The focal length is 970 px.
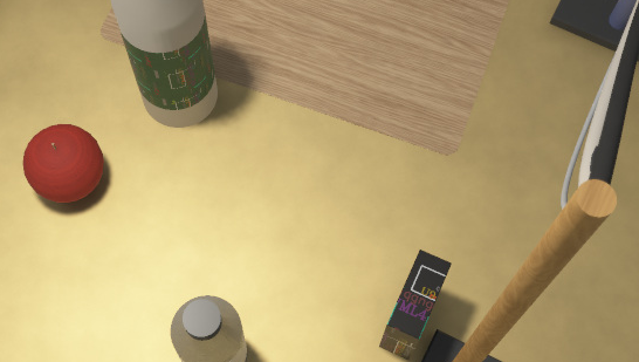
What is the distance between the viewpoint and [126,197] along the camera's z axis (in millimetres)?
937

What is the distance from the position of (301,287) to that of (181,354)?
0.526ft

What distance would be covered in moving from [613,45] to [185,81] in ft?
1.444

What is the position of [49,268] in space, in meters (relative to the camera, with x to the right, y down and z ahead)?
(-0.254, 0.083, 0.909)

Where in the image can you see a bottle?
(162,19)

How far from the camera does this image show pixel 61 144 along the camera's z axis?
0.882 metres

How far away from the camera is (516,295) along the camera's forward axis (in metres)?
0.608

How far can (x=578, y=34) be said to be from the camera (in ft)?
3.316

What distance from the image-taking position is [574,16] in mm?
1006

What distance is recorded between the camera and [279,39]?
3.300 ft

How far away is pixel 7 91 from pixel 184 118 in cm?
18.8

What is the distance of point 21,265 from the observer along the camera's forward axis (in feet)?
2.983

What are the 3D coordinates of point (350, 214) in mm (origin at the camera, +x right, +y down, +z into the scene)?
(30, 33, 935)

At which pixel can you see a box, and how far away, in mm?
(414, 305), 816 mm

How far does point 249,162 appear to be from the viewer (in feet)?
3.129
